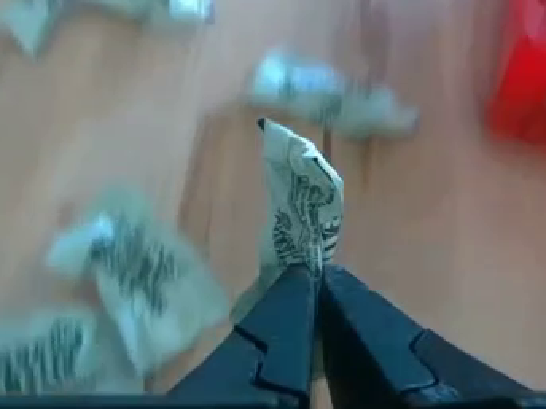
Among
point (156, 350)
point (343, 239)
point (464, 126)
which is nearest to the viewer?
point (156, 350)

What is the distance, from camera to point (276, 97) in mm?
177

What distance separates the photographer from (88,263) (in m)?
0.144

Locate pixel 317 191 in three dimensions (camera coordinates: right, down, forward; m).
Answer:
(0.009, -0.003, 0.109)

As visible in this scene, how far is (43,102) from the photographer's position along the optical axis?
18.3cm

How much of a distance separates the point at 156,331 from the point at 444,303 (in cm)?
8.2

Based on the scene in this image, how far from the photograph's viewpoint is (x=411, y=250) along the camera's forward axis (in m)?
0.158

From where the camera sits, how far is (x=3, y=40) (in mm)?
197

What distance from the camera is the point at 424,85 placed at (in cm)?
19.0

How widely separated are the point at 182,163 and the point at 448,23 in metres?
0.121

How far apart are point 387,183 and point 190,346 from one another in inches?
3.17

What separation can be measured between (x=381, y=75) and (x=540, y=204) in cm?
7.1

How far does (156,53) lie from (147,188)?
0.059m

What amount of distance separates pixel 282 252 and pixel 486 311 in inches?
2.83

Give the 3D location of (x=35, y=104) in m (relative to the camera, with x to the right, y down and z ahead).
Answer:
(-0.083, -0.035, 0.182)

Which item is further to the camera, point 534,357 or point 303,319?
point 534,357

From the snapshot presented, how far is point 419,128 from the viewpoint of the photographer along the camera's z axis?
181mm

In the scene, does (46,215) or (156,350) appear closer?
(156,350)

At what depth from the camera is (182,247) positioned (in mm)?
153

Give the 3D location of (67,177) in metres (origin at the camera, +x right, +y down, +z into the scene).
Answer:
(-0.066, -0.009, 0.168)

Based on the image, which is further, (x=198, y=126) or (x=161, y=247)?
(x=198, y=126)

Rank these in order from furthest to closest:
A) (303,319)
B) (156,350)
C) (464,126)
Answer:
(464,126) > (156,350) > (303,319)

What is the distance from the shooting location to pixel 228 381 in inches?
2.39
